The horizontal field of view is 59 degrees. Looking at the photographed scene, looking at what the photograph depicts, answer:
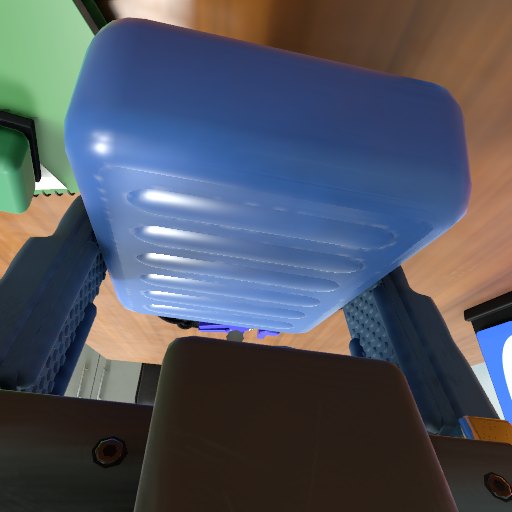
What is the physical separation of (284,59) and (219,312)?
0.103 metres

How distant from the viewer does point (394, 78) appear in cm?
9.4

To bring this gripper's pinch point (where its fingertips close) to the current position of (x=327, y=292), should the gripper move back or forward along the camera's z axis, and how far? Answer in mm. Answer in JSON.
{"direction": "back", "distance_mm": 20}

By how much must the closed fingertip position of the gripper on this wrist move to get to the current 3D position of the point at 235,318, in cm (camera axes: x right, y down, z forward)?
(-0.1, 2.6, 1.6)

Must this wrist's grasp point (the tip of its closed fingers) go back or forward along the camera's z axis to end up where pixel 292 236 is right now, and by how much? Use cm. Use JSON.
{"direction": "back", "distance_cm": 5.6}

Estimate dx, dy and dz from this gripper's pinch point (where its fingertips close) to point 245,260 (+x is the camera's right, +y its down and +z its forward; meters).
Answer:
(0.005, 0.003, -0.039)

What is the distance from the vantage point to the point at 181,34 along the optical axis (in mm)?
87

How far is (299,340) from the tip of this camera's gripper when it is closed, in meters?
0.466

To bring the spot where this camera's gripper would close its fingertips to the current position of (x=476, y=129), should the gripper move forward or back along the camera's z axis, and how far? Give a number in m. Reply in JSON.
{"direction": "forward", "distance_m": 0.039}

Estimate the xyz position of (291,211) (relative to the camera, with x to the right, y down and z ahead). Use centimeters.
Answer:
(0.7, -0.9, 9.2)

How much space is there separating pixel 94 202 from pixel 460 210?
0.254 ft

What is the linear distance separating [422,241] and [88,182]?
0.239 ft

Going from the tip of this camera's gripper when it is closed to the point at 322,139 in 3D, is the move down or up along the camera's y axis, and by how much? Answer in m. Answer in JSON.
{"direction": "up", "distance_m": 0.020}

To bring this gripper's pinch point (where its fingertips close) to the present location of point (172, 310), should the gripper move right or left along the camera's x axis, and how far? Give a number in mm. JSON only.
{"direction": "left", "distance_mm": 25}

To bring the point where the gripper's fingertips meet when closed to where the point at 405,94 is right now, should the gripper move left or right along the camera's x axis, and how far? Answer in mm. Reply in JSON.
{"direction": "right", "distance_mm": 38}

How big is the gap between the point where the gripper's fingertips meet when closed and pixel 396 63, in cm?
9.3

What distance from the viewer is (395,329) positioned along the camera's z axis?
118mm

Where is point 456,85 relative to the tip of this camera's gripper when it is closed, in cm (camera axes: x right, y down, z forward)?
(8.6, -6.5, 1.7)

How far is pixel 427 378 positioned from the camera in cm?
10.4

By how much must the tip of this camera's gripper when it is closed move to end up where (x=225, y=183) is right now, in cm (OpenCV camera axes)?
(0.2, -1.2, -7.3)
